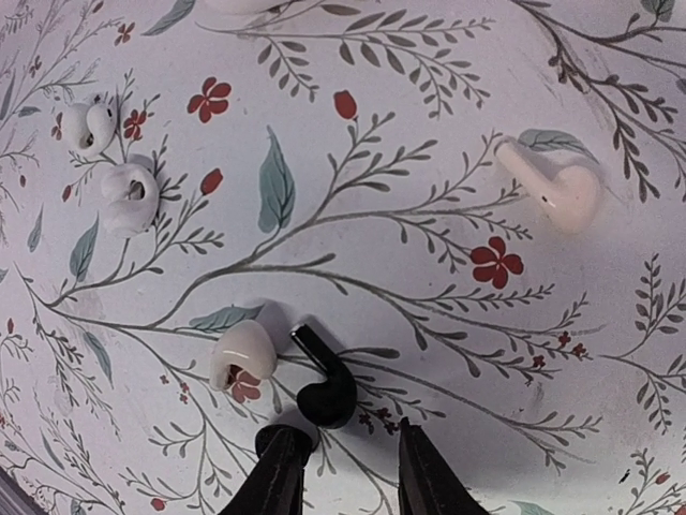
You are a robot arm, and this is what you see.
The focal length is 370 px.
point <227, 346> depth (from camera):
0.099 m
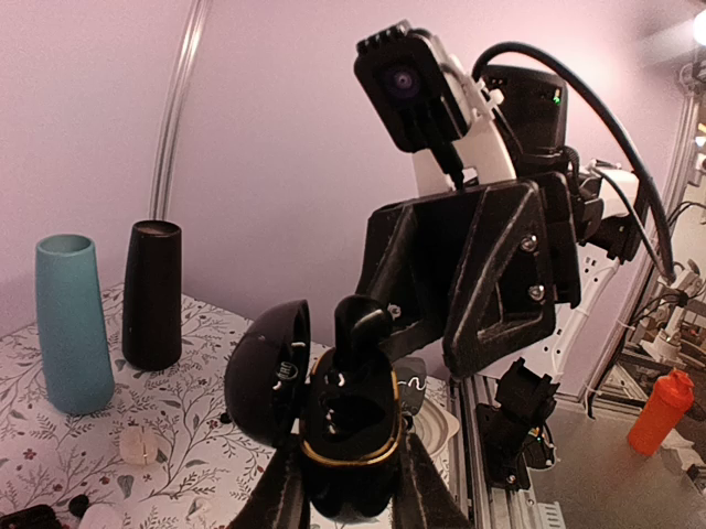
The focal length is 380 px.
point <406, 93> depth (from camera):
0.140 m
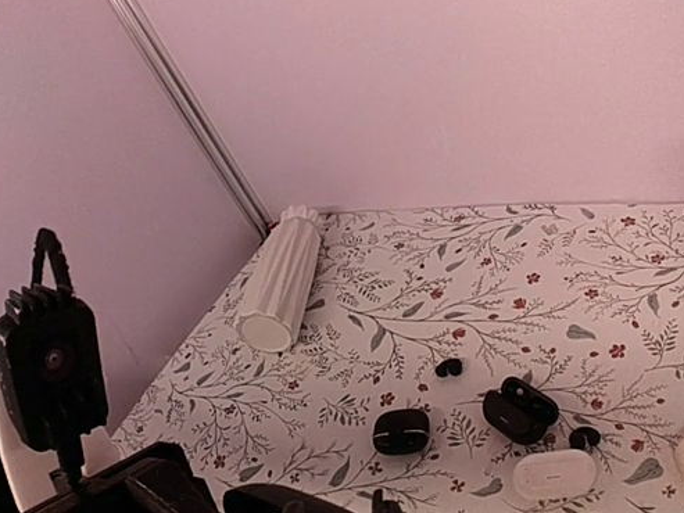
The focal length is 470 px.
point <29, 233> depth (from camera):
0.589 m
